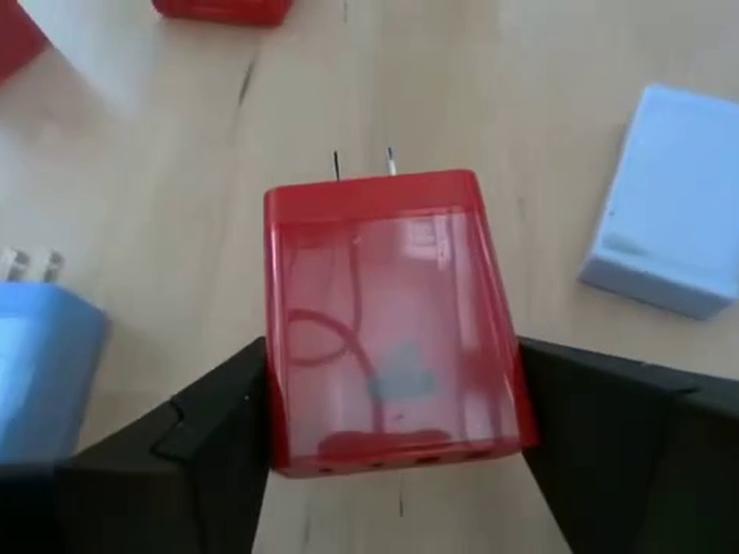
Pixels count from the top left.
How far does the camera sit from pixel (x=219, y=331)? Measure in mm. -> Pixel (x=219, y=331) sits about 153 millimeters away.
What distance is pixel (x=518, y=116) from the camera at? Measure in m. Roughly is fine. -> Looks like 0.17 meters.
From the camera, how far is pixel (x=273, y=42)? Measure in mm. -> Roughly 204 millimeters.
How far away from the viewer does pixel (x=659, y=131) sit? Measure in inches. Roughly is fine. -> Around 6 inches.
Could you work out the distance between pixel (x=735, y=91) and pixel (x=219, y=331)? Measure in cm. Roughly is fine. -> approx 18 centimeters
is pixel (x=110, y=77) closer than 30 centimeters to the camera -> yep
